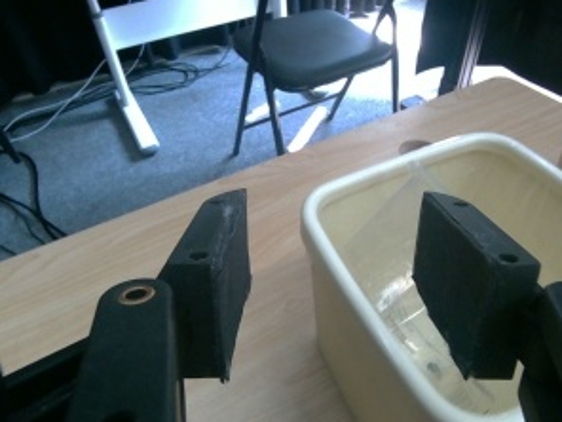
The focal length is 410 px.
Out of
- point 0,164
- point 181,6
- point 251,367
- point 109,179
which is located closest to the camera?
point 251,367

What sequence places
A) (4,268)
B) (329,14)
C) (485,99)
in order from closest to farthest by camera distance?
1. (4,268)
2. (485,99)
3. (329,14)

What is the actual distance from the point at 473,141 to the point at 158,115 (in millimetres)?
1668

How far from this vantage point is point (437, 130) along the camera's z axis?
1.754 feet

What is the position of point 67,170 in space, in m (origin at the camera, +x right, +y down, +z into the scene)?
(-0.782, -0.150, 1.538)

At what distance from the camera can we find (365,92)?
178.8cm

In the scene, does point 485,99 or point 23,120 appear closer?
point 485,99

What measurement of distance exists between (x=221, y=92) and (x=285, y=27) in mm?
714

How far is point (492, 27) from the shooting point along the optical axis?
1.35 m

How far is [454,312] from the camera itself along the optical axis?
0.267 feet

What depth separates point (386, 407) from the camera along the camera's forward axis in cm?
21.6

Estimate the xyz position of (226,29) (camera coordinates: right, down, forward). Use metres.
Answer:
(-0.275, -0.931, 2.123)

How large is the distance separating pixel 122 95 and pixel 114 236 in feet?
4.80

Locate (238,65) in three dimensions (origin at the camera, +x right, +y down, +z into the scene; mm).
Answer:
(-209, -722, 2057)

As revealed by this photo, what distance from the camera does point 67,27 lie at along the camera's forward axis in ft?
5.87

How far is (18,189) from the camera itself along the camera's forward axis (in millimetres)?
1477

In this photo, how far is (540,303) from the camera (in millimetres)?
67

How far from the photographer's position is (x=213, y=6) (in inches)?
68.87

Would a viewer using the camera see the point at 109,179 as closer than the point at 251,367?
No

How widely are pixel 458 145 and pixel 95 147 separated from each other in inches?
63.41

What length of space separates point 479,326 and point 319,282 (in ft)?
0.60

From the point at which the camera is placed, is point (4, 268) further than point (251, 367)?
Yes

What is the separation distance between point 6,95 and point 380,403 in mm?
2126
